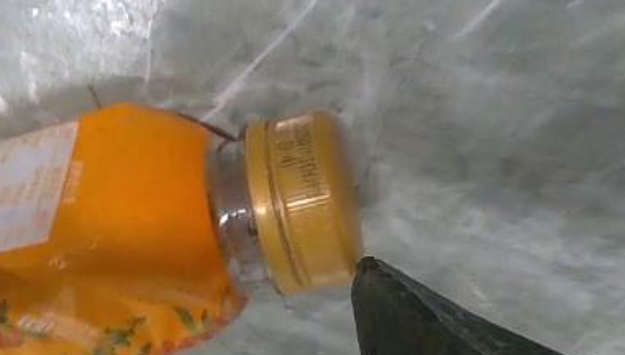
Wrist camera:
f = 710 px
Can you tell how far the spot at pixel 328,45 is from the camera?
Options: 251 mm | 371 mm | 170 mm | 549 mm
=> 170 mm
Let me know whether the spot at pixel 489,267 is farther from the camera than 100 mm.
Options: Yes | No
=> Yes
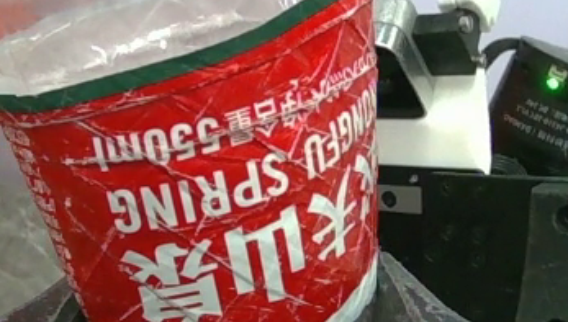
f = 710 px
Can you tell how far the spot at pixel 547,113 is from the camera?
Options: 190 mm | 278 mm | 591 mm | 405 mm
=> 278 mm
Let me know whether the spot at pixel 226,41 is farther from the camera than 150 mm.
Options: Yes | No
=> No
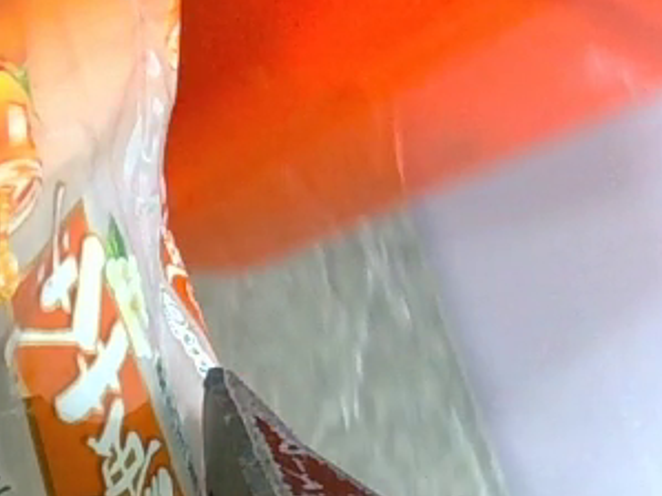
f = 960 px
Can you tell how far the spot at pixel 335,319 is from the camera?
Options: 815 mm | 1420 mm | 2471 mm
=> 815 mm
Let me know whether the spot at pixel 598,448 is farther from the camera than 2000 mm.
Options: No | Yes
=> No
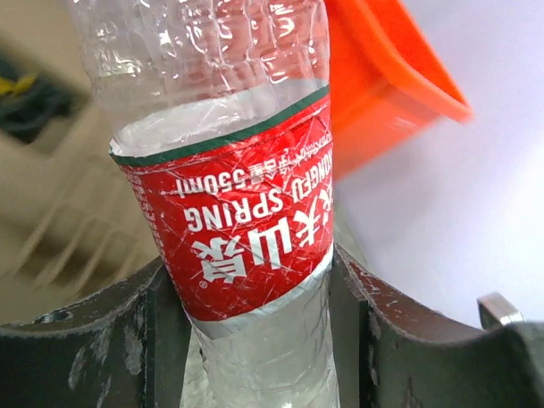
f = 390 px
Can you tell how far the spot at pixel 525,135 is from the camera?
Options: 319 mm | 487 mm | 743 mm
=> 743 mm
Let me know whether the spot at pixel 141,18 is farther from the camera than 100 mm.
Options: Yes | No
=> No
